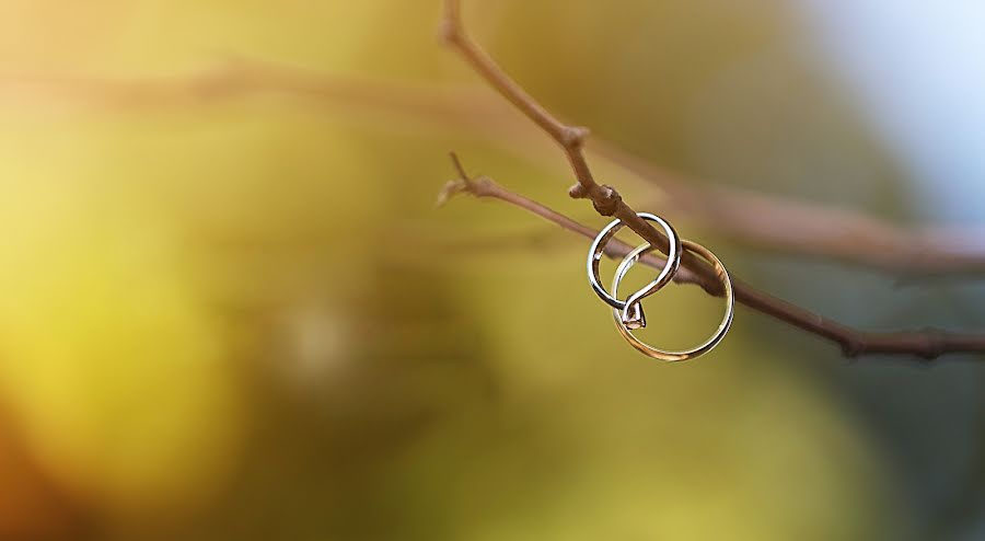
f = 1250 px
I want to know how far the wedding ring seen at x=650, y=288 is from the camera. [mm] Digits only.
195
